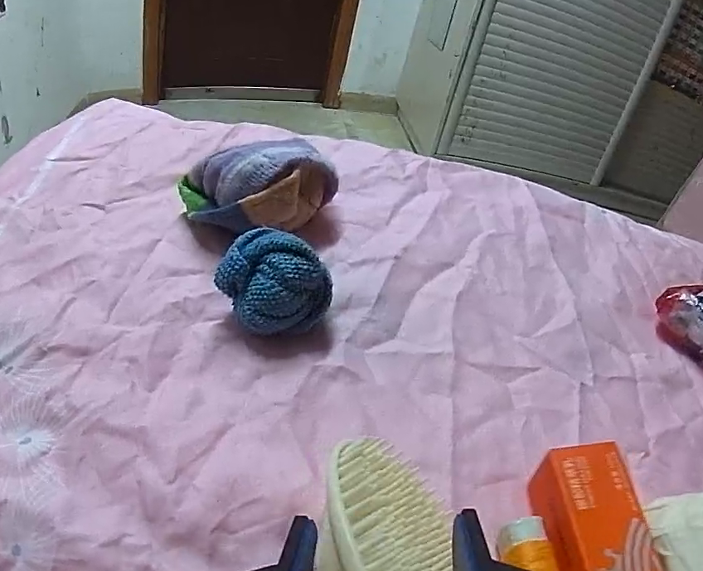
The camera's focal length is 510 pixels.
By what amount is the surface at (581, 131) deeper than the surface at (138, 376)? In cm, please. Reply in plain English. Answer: Roughly 170.0 cm farther from the camera.
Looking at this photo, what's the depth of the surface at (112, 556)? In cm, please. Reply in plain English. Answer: Roughly 10.5 cm from the viewpoint.
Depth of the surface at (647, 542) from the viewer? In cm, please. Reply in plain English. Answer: Depth: 10.7 cm.
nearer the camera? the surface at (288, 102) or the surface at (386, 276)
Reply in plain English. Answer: That's the surface at (386, 276).
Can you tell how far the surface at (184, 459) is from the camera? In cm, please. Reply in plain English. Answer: Approximately 13.0 cm.
